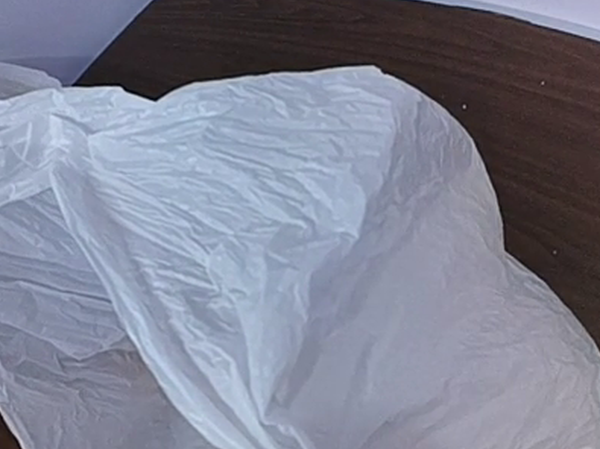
**Question:** Looking at this photo, what's the depth of pixel [341, 85] in millimeters? Format: JSON
**Answer:** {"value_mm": 137}

**Question:** depth from camera for pixel [345, 320]
[millimeters] Format: JSON
**Answer:** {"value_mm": 122}

**Question:** Range to pixel [66, 383] in millimeters? Format: JSON
**Answer:** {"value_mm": 245}

**Question:** Estimate the distance that separates pixel [157, 443] and the bag near [322, 263]. [millimeters] Format: JSON
**Answer:** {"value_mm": 219}

